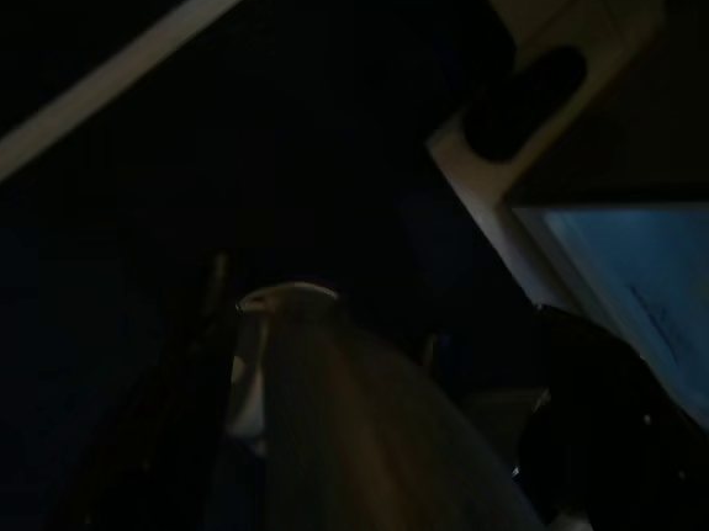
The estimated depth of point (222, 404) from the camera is 10.0 centimetres.
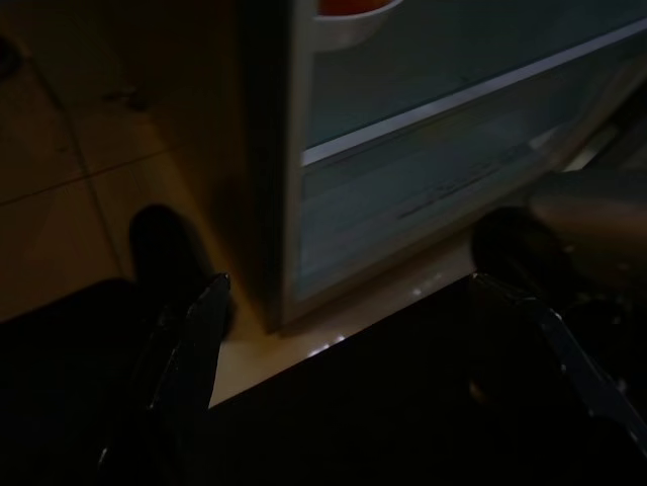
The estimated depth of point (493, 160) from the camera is 53.1 centimetres.
